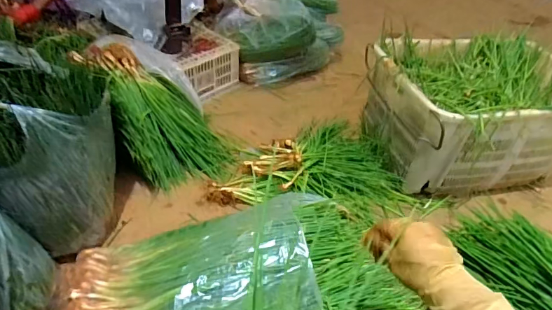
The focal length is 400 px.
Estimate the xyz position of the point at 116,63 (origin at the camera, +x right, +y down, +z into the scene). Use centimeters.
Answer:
(-50.2, -28.7, 127.0)

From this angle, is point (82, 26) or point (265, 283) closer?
point (265, 283)

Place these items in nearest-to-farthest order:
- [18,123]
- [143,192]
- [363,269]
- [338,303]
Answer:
[338,303]
[363,269]
[18,123]
[143,192]

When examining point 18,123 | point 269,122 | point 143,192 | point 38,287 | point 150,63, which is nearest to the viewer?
point 18,123

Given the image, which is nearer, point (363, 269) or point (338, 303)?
point (338, 303)

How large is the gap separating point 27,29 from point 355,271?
1771 mm

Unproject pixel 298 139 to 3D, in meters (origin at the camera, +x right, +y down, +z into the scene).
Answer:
(0.077, -0.051, 1.381)

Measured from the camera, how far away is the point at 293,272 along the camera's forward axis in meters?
0.63

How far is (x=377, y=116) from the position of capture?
4.489ft

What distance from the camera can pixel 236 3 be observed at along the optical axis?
1.66 meters

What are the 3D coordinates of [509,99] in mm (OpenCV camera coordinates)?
(801, -189, 1367)

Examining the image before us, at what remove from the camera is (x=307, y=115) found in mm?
1619

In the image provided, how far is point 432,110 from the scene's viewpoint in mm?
1068

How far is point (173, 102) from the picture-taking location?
4.355 feet

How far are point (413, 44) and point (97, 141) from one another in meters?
1.06

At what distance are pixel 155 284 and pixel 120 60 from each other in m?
0.84

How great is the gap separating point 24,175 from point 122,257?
0.27 m

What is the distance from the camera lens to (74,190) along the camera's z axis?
0.90m

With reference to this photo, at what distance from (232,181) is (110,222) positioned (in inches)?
15.73

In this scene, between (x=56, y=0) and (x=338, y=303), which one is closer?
(x=338, y=303)

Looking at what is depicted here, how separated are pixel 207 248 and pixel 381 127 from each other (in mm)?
824

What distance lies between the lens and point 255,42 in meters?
1.65

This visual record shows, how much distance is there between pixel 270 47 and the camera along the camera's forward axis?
61.96 inches
